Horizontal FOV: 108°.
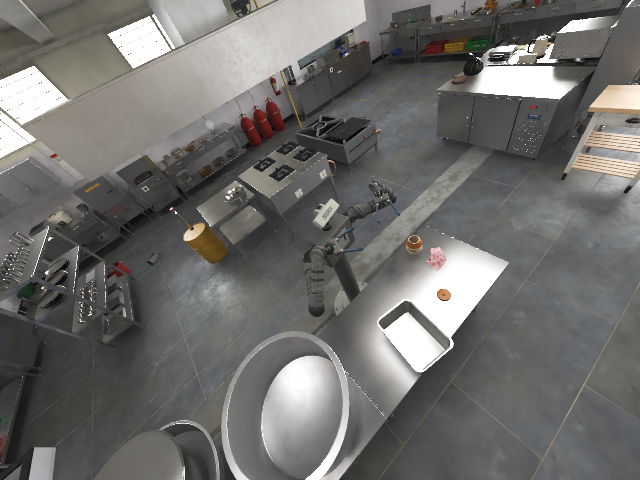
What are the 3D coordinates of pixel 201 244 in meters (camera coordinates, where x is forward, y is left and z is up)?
(3.531, 1.778, -0.068)

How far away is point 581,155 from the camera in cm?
279.3

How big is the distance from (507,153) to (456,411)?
3480 mm

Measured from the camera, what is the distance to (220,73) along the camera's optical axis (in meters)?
2.344

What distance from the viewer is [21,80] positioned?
12.925 feet

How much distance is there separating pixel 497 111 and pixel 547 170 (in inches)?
39.13

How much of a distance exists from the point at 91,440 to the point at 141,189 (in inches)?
167.50

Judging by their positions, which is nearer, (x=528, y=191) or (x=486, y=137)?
(x=528, y=191)

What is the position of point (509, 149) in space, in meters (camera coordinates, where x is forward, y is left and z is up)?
(3.266, -2.630, 1.256)

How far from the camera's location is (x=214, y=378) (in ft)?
8.546

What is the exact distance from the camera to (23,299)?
14.997 feet

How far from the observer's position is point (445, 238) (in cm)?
186.7

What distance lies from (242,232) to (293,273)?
43.94 inches

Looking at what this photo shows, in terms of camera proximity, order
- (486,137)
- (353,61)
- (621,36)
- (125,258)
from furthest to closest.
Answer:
(353,61) → (125,258) → (486,137) → (621,36)

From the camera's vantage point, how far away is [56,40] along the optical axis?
3926 millimetres

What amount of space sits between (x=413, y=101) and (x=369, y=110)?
1.007 metres

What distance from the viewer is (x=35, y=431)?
2868mm

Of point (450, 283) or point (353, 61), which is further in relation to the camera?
point (353, 61)

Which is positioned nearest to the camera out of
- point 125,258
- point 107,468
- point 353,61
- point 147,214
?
point 107,468

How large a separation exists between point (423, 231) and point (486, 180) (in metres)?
2.033

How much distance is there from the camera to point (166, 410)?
254.0 centimetres

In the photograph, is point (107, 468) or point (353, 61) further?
point (353, 61)

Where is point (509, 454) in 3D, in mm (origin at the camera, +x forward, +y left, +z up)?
(1614, -1300, -1471)
